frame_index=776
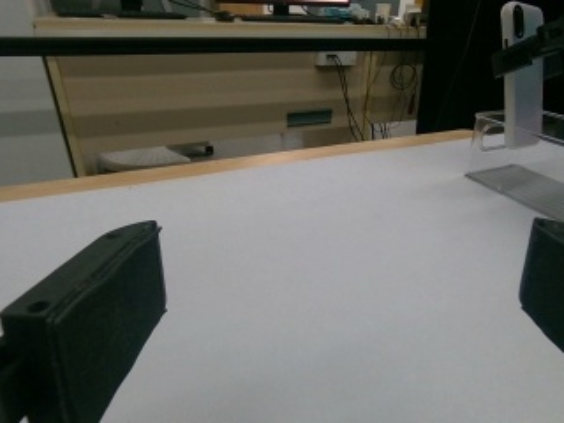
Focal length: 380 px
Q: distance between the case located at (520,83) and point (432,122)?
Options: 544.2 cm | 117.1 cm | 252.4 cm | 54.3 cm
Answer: 117.1 cm
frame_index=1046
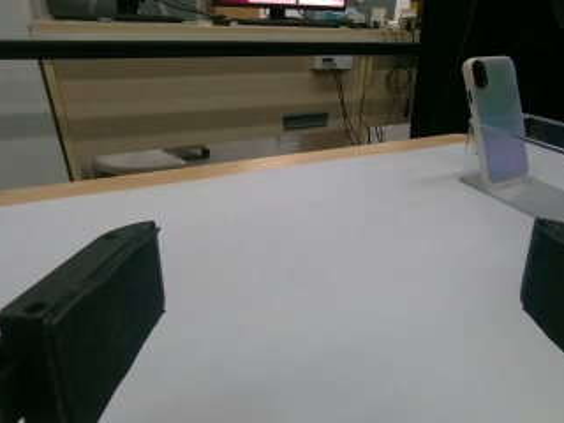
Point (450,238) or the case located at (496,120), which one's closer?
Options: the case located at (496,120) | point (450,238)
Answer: point (450,238)
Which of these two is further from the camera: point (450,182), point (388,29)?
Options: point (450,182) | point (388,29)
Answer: point (388,29)
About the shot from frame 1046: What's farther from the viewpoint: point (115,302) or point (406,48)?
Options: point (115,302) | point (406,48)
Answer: point (406,48)
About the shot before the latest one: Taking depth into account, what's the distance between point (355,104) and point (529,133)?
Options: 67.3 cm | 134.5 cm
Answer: 134.5 cm
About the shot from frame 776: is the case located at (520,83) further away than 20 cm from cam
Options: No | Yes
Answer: Yes
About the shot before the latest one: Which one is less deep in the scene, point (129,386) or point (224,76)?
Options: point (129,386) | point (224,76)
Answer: point (129,386)
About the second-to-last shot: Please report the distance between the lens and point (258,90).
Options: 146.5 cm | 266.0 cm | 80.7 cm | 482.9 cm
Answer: 146.5 cm
